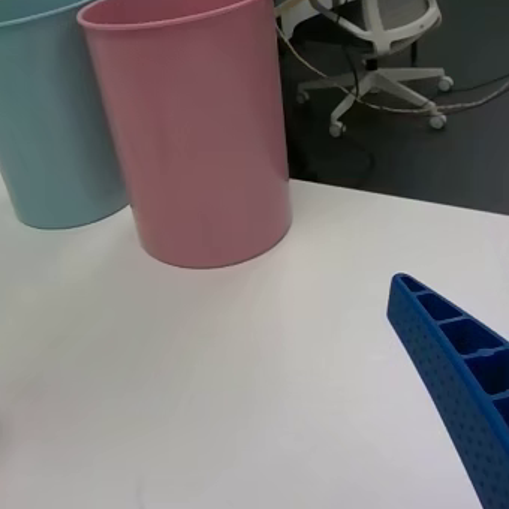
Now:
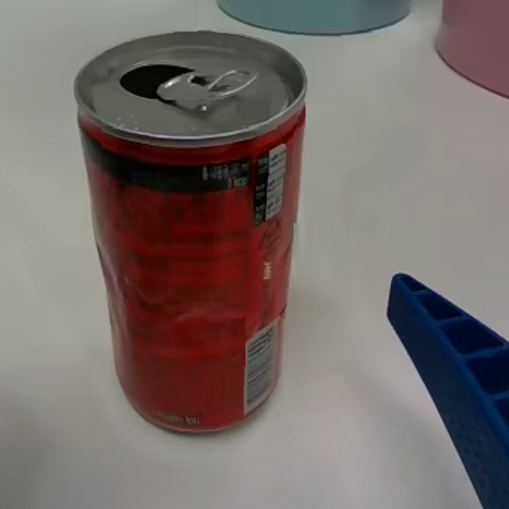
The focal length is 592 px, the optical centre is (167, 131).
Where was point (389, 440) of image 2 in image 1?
[3, 492]
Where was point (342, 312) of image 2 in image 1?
[7, 429]
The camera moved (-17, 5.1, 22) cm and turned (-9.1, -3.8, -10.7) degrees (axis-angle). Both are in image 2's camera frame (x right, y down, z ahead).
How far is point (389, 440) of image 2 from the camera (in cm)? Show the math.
In image 1: (3, 492)
Lens distortion: too large to triangulate
Depth by eye ≈ 16.4 cm
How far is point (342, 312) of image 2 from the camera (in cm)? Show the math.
In image 1: (7, 429)
Lens distortion: small
With the camera's turn undone = (7, 429) rotated by (9.1, 3.8, 10.7) degrees = (16, 288)
Shift in x = 16 − 342 = -326 px
Pixels from centre = 16 − 167 = -151 px
Depth = (focal length × move right − pixels from centre × move ahead) ÷ shift = (592 × (-17) − (-151) × 22) ÷ (-326) = (-10064 − (-3322)) ÷ (-326) = -6742 ÷ (-326) = 20.7 cm
